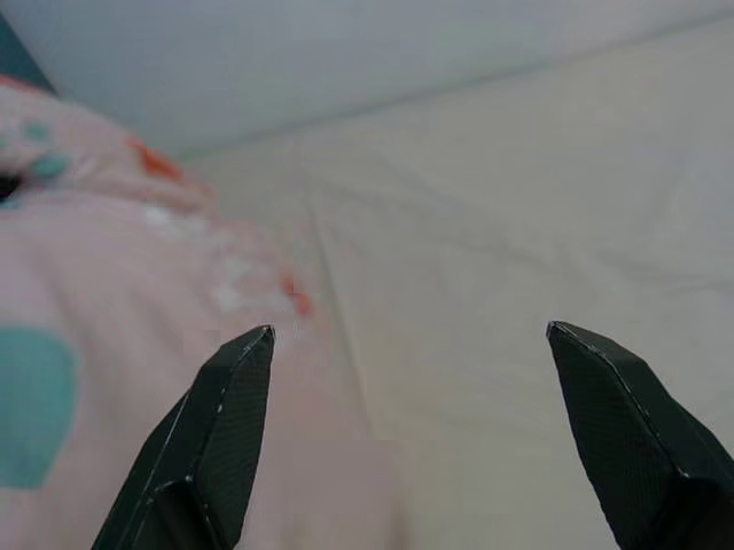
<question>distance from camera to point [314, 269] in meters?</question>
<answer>0.650 m</answer>
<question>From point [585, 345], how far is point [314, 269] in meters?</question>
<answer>0.566 m</answer>
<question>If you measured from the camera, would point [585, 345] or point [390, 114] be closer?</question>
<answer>point [585, 345]</answer>
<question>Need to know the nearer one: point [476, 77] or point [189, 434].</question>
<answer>point [189, 434]</answer>
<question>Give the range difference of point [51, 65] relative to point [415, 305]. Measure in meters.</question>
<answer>0.243 m</answer>
